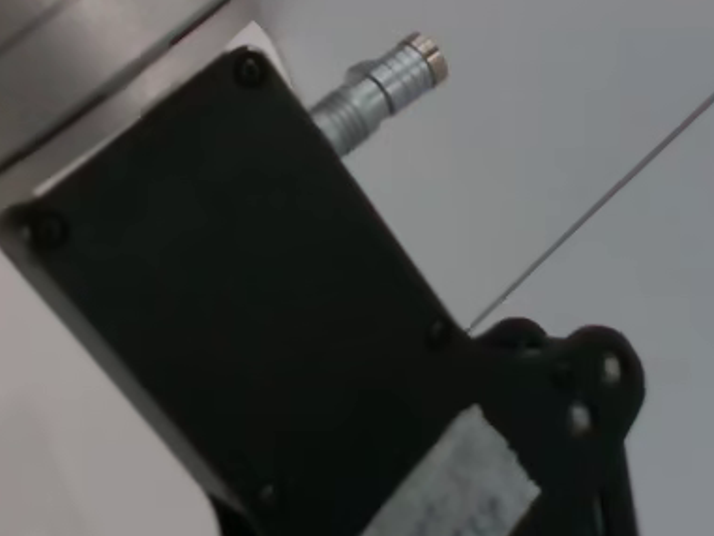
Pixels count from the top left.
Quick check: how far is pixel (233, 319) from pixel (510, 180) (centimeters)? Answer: 41.9 cm
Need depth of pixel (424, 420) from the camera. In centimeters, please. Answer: 18.1 cm
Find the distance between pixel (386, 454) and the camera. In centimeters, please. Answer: 17.9 cm
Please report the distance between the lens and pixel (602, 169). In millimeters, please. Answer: 529 mm
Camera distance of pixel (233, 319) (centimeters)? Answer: 16.6 cm
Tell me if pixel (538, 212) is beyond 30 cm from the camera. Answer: Yes
